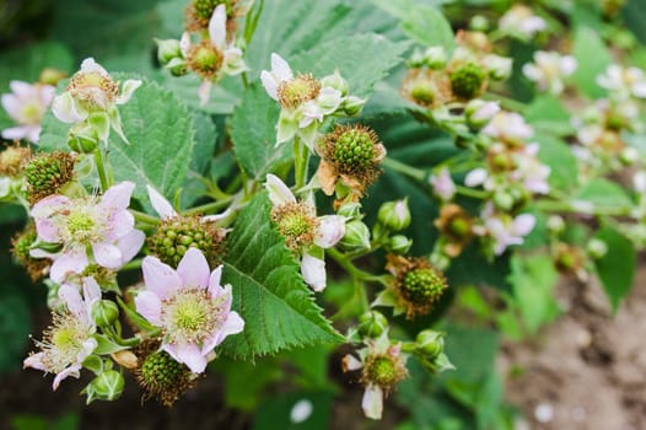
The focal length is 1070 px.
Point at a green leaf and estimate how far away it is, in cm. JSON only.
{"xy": [269, 289], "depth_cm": 26.0}
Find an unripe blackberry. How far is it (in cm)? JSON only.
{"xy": [187, 238], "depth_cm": 26.5}
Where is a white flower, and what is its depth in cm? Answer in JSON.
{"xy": [303, 230], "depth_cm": 27.0}
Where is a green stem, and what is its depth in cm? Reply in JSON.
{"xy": [300, 162], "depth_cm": 28.1}
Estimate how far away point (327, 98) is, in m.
0.28
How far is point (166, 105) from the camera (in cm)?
30.3
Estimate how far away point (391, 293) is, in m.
0.31
